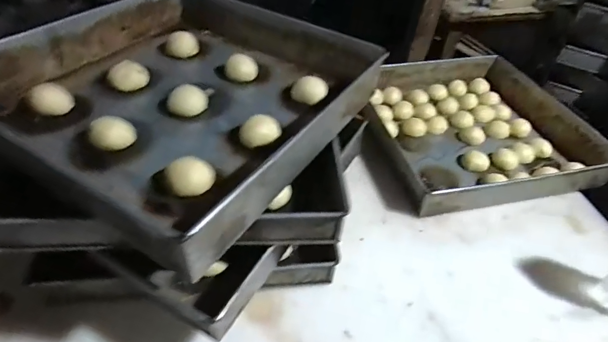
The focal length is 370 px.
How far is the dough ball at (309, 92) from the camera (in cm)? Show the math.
Endpoints: (290, 90), (328, 90)
True size ≈ 5.6 cm
Size in pixels = 328 - 290 = 38 px
Depth = focal length * true size / size in pixels = 370 * 5.6 / 38 = 54.5 cm
